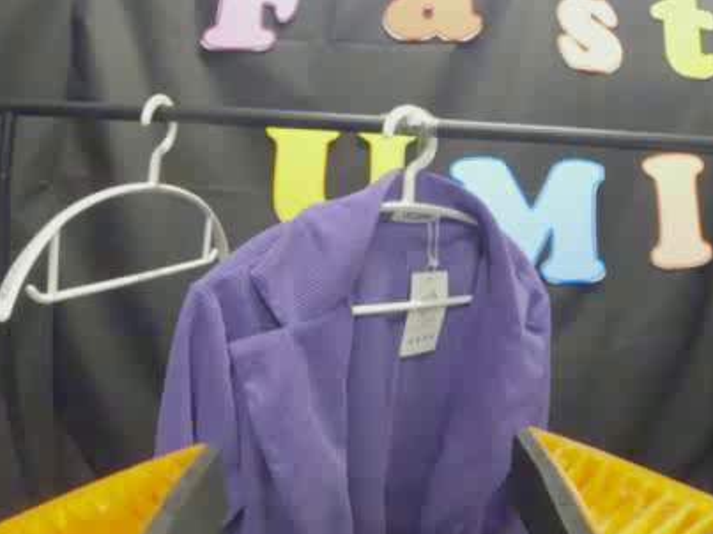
Operator: Next: the surface at x=326, y=488 or the surface at x=236, y=356, which is closer to the camera?
Robot: the surface at x=236, y=356
Operator: Can you tell if the surface at x=685, y=186 is more than 70 in away from the camera? Reply YES or NO.
Robot: NO
Operator: Tell me the distance between the camera and the surface at x=328, y=99. Measure in inches.
Robot: ~48.6 in
Operator: I need to know which is nearer the camera, the surface at x=112, y=297 or the surface at x=269, y=248.
Robot: the surface at x=269, y=248
Operator: Report the depth value at the surface at x=45, y=358. Measure in inches.
Robot: ~43.8 in
Operator: Tell me how far it is between the surface at x=328, y=99 and the surface at x=236, y=356. Measure in inches.
Robot: ~38.7 in
Operator: Distance, the surface at x=326, y=488 to the surface at x=685, y=186? Measure in inches.
Robot: ~40.8 in
